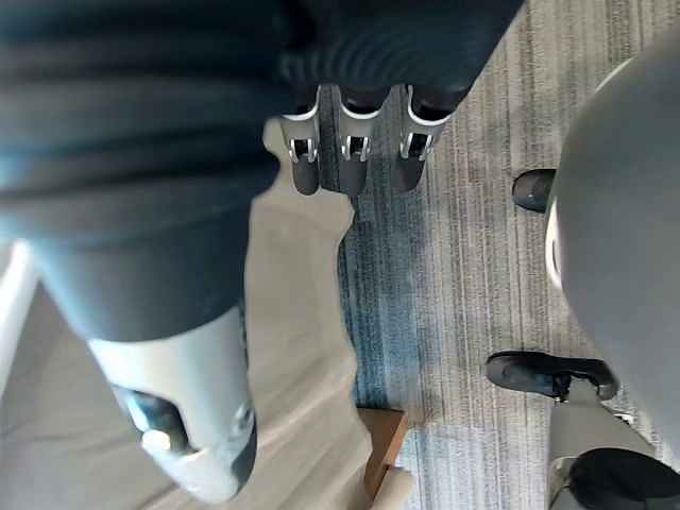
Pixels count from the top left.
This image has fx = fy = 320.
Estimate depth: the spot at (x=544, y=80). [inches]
19.7 inches

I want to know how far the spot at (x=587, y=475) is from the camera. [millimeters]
272 millimeters

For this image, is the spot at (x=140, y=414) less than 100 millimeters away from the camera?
Yep

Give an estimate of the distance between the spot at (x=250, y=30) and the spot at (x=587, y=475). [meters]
0.388 meters

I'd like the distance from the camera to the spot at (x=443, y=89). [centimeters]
8.6 centimeters

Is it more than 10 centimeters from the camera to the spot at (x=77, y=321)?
Nope

